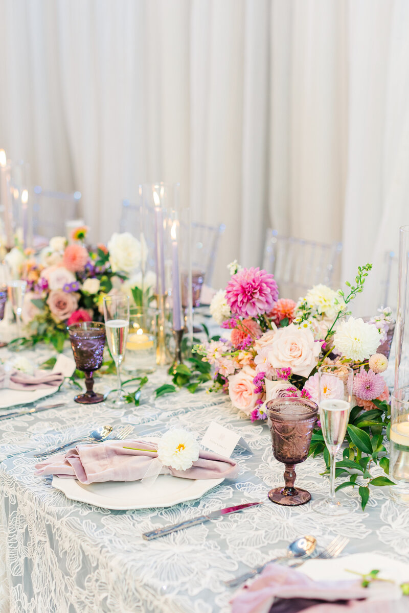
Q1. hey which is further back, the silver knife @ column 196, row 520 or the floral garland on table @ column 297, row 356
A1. The floral garland on table.

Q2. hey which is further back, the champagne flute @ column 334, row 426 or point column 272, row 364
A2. Point column 272, row 364.

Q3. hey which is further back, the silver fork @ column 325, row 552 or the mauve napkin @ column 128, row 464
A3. The mauve napkin.

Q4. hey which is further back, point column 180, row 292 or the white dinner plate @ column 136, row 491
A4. Point column 180, row 292.

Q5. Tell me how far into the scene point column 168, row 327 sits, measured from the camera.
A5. 209.8cm.

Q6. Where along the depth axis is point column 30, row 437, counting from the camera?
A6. 169.7cm.

